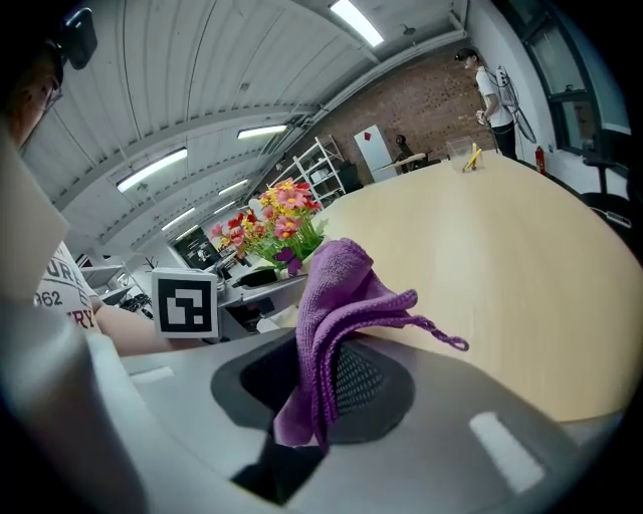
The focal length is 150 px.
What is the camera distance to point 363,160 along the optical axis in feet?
11.59

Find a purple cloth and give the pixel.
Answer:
(338, 300)

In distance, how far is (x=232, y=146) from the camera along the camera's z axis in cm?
312.6

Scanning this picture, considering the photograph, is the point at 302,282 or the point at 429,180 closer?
the point at 302,282

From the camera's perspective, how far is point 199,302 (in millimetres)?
131

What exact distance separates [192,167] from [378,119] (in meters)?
4.55

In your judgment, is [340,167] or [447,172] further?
[340,167]

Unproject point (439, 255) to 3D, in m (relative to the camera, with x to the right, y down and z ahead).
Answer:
(0.188, 0.002, 0.197)

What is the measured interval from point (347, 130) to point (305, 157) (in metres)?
1.42

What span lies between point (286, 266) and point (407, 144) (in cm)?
405.1

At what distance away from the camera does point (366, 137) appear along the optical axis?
2.61 m

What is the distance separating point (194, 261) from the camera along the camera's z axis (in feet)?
16.80

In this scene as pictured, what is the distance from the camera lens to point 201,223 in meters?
5.06

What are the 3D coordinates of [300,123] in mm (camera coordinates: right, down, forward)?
(-443, -3616, 3431)

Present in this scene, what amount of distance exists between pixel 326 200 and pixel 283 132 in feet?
8.02

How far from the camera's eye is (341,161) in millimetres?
3859

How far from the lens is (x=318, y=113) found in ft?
10.00

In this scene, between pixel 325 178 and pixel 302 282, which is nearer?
pixel 302 282
